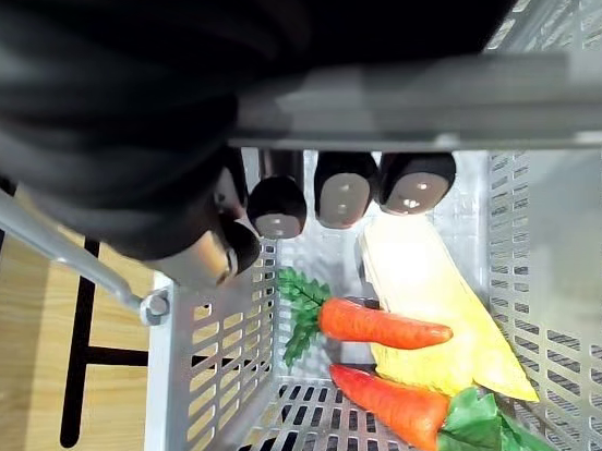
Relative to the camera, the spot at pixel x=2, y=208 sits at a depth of 11.9cm.
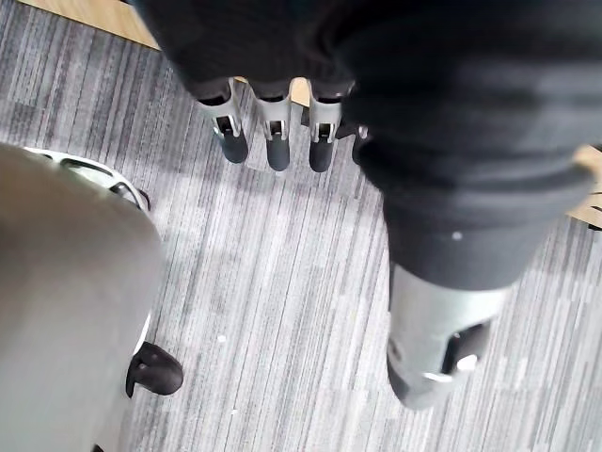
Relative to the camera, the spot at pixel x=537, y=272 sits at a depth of 85.5cm.
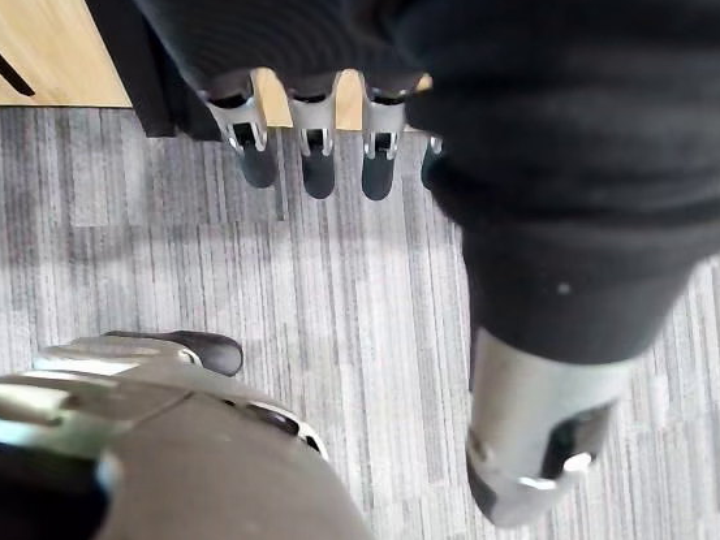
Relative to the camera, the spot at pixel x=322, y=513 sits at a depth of 13.5cm.
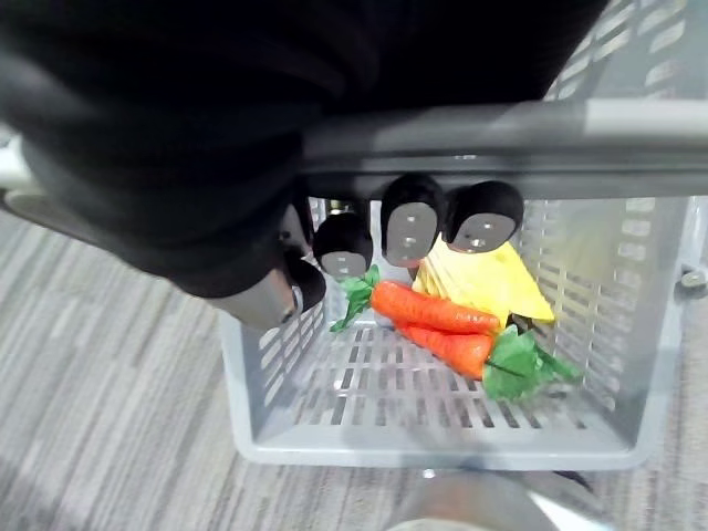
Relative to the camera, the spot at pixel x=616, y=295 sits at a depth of 21.0cm.
